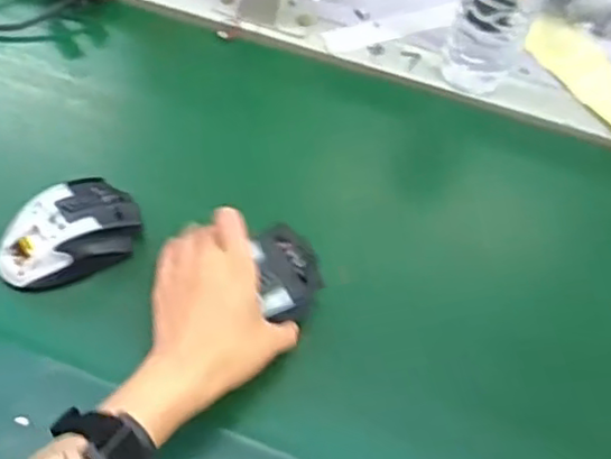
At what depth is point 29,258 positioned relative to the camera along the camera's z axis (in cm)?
53.5

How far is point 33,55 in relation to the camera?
716mm

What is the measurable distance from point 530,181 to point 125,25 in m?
0.426

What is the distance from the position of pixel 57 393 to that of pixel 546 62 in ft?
1.917

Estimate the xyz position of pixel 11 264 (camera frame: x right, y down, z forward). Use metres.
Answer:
(-0.225, 0.026, 0.539)

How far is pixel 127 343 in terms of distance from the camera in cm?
52.0

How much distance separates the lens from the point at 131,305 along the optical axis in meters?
0.543

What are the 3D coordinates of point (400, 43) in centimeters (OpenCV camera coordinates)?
(8.8, -17.9, 76.9)

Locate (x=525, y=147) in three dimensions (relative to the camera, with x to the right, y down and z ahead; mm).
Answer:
(197, -71, 723)

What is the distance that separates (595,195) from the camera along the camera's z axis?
717 mm

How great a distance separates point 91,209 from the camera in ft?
1.816

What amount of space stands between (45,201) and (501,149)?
1.382 feet

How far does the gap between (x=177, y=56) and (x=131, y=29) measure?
0.059 meters

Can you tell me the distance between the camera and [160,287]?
19.51 inches

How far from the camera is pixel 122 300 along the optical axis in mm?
547

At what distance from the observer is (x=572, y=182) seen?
71.9cm

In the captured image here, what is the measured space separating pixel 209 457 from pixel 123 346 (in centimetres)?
10.5
